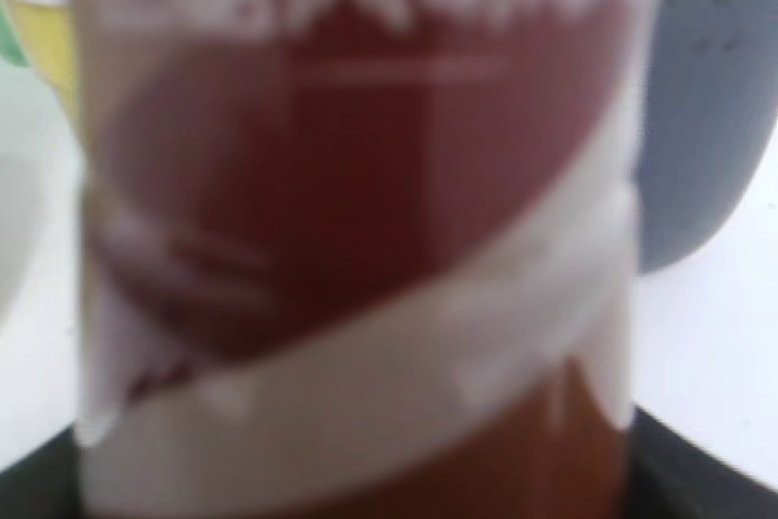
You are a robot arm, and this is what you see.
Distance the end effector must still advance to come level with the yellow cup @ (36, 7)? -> Around 4.2 centimetres forward.
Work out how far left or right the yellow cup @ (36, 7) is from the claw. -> 6.5 centimetres left.
